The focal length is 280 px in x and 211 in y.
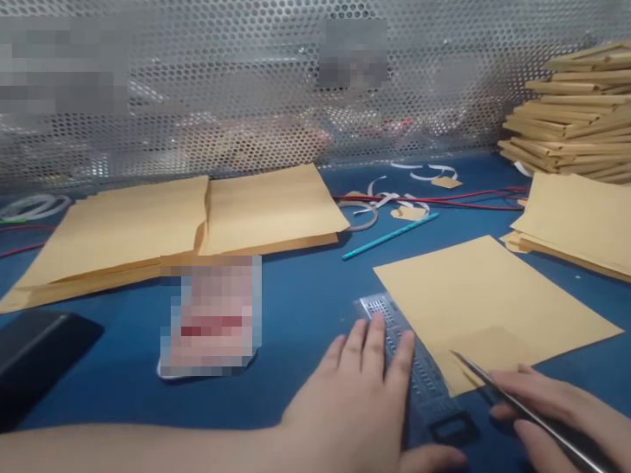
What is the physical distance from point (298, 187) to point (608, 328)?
1.535 ft

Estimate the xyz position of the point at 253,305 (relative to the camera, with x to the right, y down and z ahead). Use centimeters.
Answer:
(-6.0, 9.1, 30.2)

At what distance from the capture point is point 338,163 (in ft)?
1.928

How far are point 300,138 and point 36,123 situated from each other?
0.647 meters

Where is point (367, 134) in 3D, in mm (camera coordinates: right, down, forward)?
(121, -316, 614)

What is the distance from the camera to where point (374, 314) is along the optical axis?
293 millimetres

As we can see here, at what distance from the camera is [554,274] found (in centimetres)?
29.7

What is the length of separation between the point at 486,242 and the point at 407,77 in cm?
87.8

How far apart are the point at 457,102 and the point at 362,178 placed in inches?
14.97

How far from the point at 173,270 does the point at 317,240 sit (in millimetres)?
180

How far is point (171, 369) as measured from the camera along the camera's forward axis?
278 millimetres

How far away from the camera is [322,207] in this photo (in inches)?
17.99

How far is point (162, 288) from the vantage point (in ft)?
1.237

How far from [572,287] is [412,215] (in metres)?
0.224

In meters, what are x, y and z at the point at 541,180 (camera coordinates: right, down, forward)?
(0.357, -0.117, 0.393)

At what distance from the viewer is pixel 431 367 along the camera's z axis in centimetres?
24.8

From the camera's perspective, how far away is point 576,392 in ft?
0.535

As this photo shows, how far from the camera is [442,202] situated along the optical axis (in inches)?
16.89
